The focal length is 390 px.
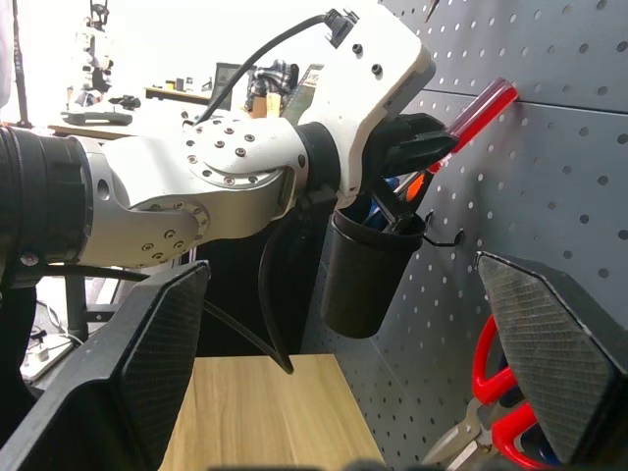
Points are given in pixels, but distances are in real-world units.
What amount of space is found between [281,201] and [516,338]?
157mm

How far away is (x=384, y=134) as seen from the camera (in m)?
0.238

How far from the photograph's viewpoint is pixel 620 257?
19.2 cm

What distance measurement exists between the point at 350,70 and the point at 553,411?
0.601ft

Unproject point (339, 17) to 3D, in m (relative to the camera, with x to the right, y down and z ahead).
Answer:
(0.017, -0.123, 0.215)

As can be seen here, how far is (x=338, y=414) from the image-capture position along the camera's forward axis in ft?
1.506

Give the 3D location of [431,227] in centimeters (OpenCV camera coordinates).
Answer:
(11.1, -0.7, 35.1)

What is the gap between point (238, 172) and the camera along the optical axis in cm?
19.9

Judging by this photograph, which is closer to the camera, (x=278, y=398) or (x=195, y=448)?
(x=195, y=448)

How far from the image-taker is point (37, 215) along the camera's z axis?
0.160 meters

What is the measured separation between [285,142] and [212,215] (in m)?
0.057

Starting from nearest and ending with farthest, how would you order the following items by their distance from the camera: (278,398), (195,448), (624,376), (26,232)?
(624,376) → (26,232) → (195,448) → (278,398)

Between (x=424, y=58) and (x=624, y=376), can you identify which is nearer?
(x=624, y=376)

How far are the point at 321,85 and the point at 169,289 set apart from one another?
0.582 feet

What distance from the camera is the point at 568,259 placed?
21.9 centimetres

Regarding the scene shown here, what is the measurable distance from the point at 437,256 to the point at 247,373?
29.7cm

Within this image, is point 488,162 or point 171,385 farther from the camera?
point 488,162

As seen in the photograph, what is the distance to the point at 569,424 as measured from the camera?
70mm

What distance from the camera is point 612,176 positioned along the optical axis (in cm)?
19.9

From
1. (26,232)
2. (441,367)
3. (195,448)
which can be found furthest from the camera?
(195,448)

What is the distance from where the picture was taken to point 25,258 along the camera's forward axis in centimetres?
16.3

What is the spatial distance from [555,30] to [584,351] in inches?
9.94

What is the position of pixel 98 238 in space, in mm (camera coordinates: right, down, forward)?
(-98, 2, 179)
